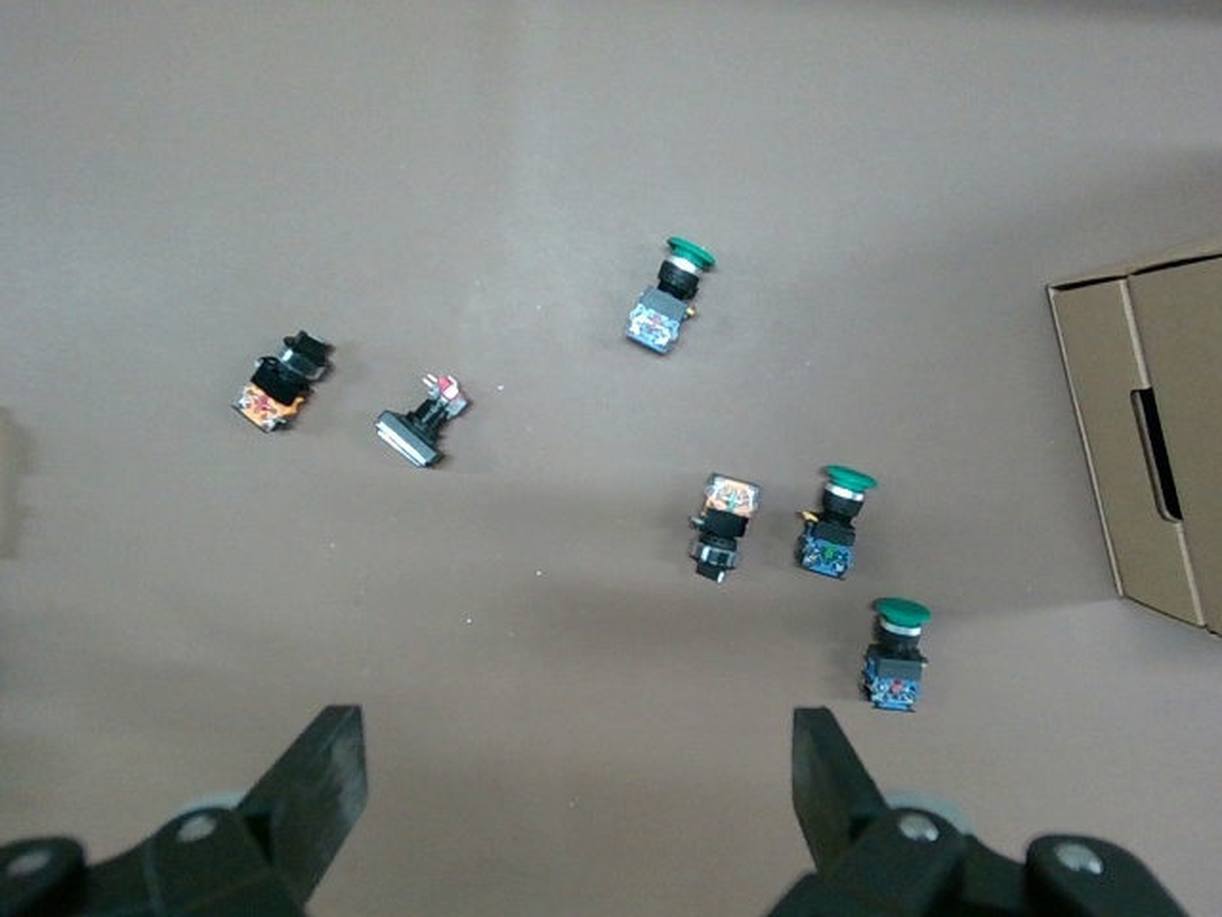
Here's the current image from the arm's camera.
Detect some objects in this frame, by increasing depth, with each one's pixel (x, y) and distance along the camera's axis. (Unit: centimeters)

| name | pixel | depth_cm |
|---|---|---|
| cardboard box | [1140, 341] | 44.6 |
| small bottle with green cap | [655, 321] | 51.7 |
| small bottle with green cap | [825, 543] | 52.7 |
| small black toy figure | [415, 436] | 52.9 |
| small black toy figure | [730, 505] | 53.1 |
| small black toy figure | [281, 384] | 53.2 |
| small bottle with green cap | [894, 667] | 53.4 |

